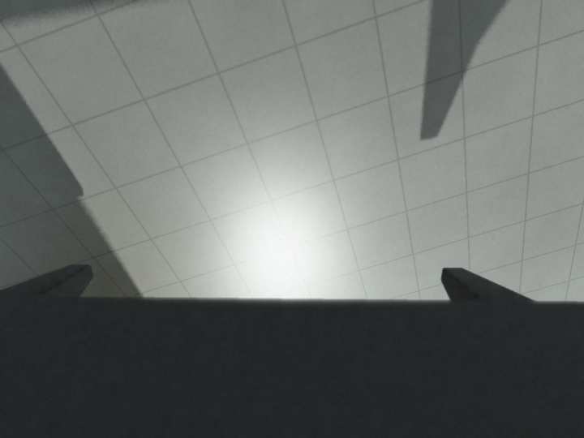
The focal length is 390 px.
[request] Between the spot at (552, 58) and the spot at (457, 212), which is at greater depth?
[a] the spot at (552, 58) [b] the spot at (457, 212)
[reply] b
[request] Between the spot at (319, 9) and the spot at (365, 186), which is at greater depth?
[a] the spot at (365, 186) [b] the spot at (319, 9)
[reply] a
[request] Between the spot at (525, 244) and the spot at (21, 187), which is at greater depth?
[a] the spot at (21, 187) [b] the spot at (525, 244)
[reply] b
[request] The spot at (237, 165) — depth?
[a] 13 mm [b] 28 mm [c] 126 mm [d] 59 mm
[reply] c
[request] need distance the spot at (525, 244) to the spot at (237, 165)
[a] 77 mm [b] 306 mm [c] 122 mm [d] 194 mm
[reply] c
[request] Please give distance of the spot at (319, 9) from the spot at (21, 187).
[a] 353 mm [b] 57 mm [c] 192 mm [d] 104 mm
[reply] d
